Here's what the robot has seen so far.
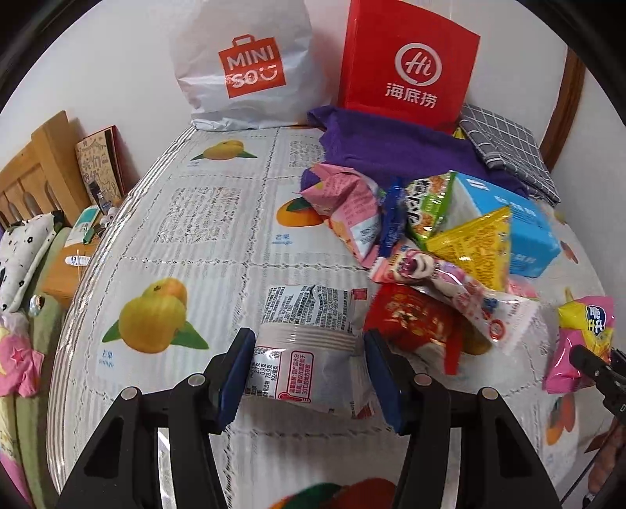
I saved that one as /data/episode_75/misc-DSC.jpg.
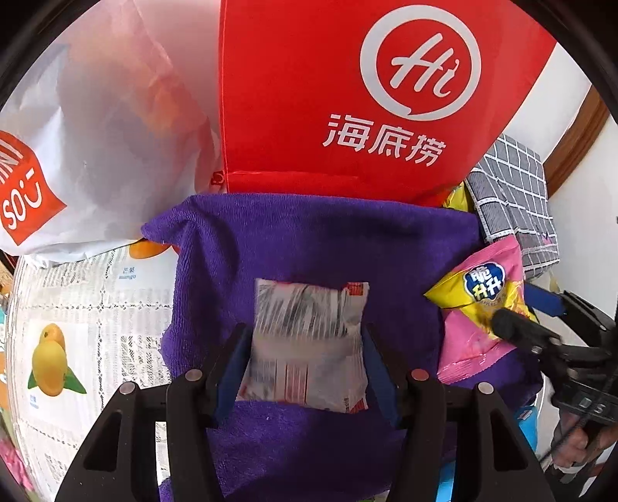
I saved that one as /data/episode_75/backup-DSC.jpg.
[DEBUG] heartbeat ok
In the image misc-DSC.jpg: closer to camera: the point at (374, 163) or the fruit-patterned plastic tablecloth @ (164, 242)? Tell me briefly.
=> The fruit-patterned plastic tablecloth @ (164, 242).
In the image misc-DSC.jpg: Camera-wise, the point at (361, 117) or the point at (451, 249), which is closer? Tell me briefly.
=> Going with the point at (451, 249).
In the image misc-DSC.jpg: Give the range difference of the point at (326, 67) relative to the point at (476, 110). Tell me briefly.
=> Estimated -0.079 m.
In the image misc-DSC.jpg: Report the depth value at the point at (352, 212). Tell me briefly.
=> I'd estimate 0.178 m.
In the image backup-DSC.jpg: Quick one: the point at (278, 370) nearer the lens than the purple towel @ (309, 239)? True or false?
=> True
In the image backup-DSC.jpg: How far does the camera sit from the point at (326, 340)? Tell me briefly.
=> I'd estimate 0.101 m.
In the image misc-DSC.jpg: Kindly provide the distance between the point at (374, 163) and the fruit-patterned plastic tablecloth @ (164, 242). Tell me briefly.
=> 0.216 m
